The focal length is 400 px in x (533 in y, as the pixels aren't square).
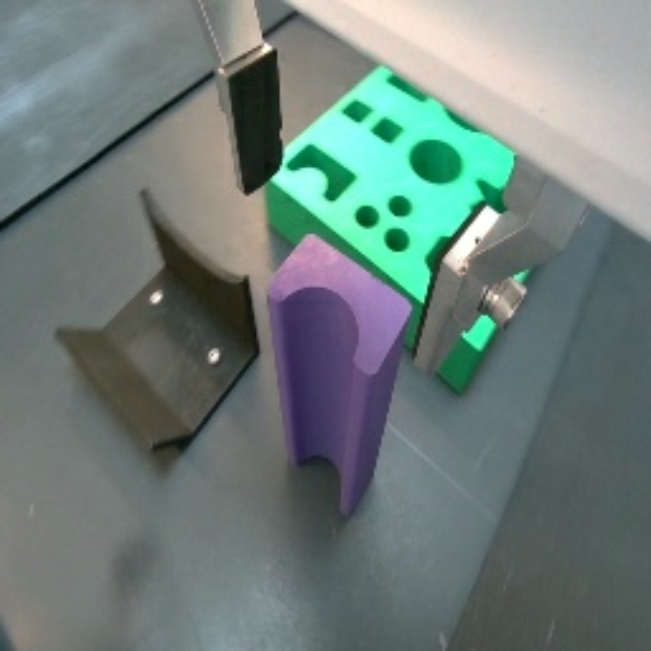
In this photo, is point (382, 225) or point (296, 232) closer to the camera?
point (382, 225)

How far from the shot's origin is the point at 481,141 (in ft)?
1.289

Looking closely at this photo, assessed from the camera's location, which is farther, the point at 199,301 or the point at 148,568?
the point at 199,301

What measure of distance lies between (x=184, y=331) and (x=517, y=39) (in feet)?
1.044

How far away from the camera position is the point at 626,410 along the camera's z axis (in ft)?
0.863

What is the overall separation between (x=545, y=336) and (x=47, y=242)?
0.486 metres

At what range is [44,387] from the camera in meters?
0.327

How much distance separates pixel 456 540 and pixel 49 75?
53.0 cm

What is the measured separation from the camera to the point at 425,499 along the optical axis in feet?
0.940

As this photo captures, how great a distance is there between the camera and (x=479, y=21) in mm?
69

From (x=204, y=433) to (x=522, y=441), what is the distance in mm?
247

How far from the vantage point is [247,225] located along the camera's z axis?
0.412 metres

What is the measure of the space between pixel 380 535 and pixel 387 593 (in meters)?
0.028

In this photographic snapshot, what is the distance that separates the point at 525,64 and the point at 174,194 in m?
0.421

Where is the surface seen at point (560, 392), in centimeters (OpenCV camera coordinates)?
(19.2, 4.0, 31.0)

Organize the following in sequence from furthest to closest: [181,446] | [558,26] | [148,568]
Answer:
1. [181,446]
2. [148,568]
3. [558,26]

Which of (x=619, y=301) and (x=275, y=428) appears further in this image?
(x=619, y=301)

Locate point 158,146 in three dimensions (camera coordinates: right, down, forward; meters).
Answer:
(-0.190, -0.161, 0.471)

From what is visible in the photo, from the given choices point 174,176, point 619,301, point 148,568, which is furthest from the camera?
point 174,176

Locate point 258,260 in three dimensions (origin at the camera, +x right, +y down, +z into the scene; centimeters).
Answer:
(-5.8, -4.8, 38.9)

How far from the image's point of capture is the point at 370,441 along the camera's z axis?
8.51 inches

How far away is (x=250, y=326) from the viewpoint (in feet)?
1.031

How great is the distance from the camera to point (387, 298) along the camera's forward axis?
0.177 metres
